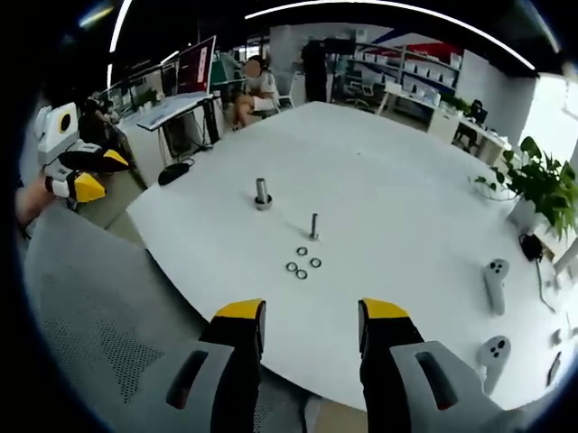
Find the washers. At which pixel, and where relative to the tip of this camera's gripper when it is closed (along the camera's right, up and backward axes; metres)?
[302,274], offset (-0.012, -0.031, -0.156)

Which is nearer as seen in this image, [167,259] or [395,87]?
[167,259]

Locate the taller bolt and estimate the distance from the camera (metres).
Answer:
(262, 193), 0.355 metres

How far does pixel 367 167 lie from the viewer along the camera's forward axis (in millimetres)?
499

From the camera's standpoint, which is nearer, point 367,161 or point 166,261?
point 166,261

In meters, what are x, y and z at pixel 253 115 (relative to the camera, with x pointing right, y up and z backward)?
(-0.602, 1.243, -2.040)

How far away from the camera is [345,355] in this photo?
198 mm

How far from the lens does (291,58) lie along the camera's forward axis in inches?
135.68

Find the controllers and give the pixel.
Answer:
(495, 281)

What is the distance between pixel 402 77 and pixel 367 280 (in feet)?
17.081

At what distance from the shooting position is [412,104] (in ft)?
11.072

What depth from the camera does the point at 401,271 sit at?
0.930ft

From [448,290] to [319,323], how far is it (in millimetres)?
239

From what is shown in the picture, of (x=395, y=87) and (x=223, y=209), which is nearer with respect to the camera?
(x=223, y=209)

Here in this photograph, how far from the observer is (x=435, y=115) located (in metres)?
1.846

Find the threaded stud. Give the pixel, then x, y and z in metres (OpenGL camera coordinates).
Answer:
(313, 225), at (0.018, -0.011, -0.304)

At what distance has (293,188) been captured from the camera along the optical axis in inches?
16.71

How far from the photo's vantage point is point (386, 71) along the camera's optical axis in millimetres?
3397

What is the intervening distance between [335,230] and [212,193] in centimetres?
29.1

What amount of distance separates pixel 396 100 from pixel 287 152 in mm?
4590

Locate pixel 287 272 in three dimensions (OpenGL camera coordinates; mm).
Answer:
(-23, -84, -285)

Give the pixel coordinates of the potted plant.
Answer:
[542,185]
